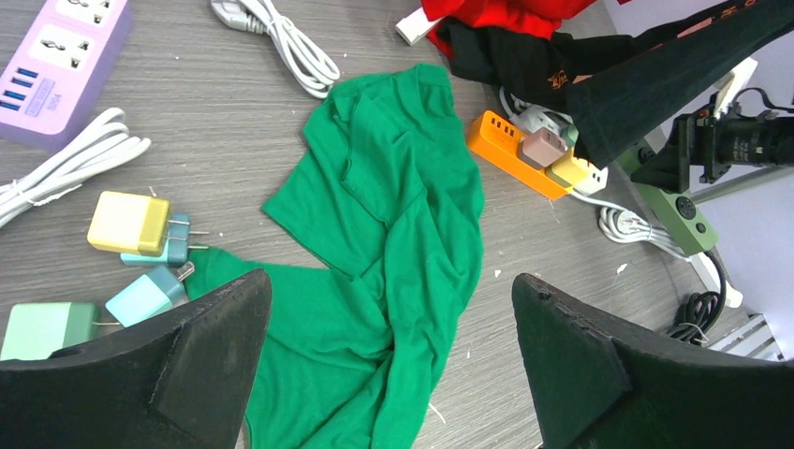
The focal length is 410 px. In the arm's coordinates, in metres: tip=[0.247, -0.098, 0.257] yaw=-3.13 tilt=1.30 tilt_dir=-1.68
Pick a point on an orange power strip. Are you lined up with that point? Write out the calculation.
Orange power strip: pixel (494, 137)
Where the gripper would land, going straight down: (278, 344)
Offset right in the image ≈ 0.232 m
Offset up in the image ≈ 0.262 m
Image right, in the arm's axes = (cos(yaw), sin(yaw)) = (cos(-3.13), sin(-3.13)) = (-1.000, -0.012)
Image up, in the arm's axes = (-sin(yaw), cos(yaw)) = (0.012, -1.000)
Move = offset right · image right + offset up · image up = 0.232 · (-1.000, -0.012) + 0.262 · (0.012, -1.000) = (-0.229, -0.265) m
Target = tip + move = (0.247, -0.098) + (-0.229, -0.265) = (0.018, -0.363) m
Length of the move = √((-0.229)² + (-0.265)²) = 0.350 m
Lined up (within 0.02 m)? 0.350 ≥ 0.02, so no
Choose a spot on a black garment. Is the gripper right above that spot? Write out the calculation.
Black garment: pixel (621, 103)
Where the gripper would land, going straight down: (278, 344)
Offset right in the image ≈ 0.245 m
Offset up in the image ≈ 0.203 m
Image right, in the arm's axes = (cos(yaw), sin(yaw)) = (cos(-3.13), sin(-3.13)) = (-1.000, -0.012)
Image up, in the arm's axes = (-sin(yaw), cos(yaw)) = (0.012, -1.000)
Move = offset right · image right + offset up · image up = 0.245 · (-1.000, -0.012) + 0.203 · (0.012, -1.000) = (-0.243, -0.206) m
Target = tip + move = (0.247, -0.098) + (-0.243, -0.206) = (0.004, -0.304) m
Length of the move = √((-0.243)² + (-0.206)²) = 0.319 m
Lined up (within 0.02 m)? 0.319 ≥ 0.02, so no
